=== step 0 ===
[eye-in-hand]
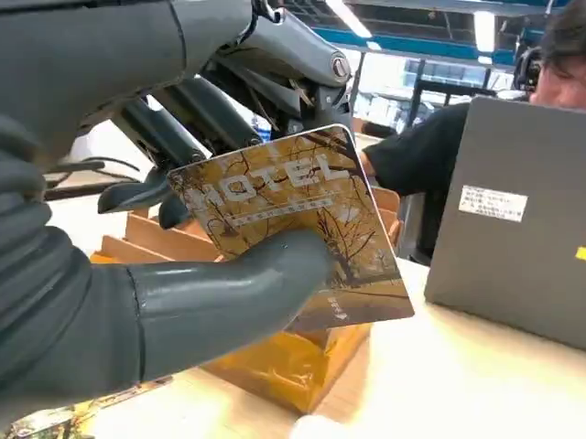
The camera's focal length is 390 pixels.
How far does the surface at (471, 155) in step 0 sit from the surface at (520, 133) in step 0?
5.1 centimeters
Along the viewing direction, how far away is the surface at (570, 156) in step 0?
35.1 centimeters
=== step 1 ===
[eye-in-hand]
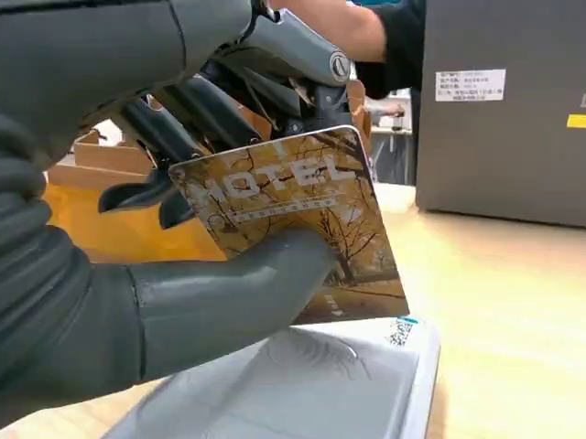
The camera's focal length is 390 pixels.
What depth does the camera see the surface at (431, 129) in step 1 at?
40.5 centimeters
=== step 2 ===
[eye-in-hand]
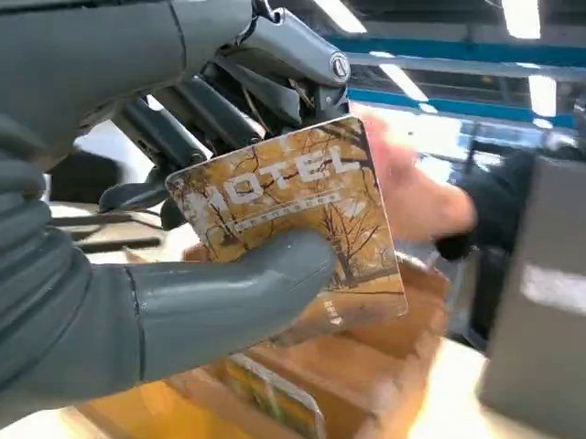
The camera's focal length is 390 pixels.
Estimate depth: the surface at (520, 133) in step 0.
36.5 centimeters
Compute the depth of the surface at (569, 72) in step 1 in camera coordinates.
33.0 centimeters
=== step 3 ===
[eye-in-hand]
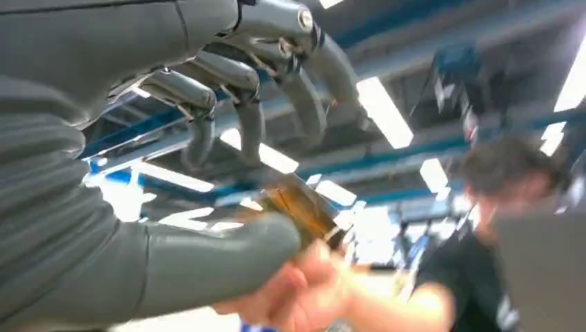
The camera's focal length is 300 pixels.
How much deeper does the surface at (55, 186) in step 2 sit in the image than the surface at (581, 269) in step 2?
58.6 centimeters
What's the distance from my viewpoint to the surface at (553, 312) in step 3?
20.2 centimeters
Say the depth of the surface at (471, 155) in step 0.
39.4 centimeters
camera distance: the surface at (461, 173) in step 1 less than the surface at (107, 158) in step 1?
no
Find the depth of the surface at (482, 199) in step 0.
40.3 centimeters
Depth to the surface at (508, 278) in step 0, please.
41.7 centimeters
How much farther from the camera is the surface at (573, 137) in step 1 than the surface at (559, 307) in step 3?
14.9 centimeters
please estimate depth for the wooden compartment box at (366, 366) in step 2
27.0 centimeters
